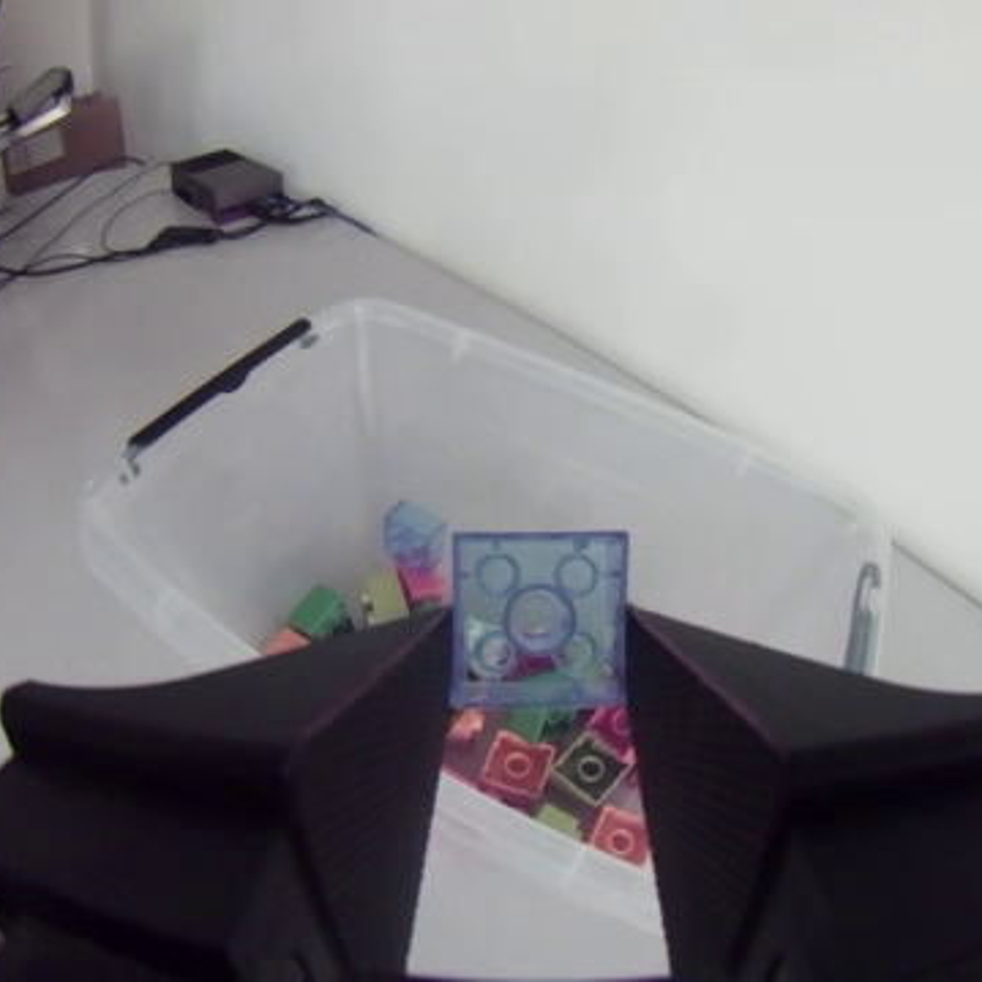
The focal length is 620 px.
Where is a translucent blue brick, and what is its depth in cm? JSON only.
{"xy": [536, 612], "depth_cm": 10.2}
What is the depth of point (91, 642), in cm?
31.2
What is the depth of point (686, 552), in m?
0.293
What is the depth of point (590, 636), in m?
0.101
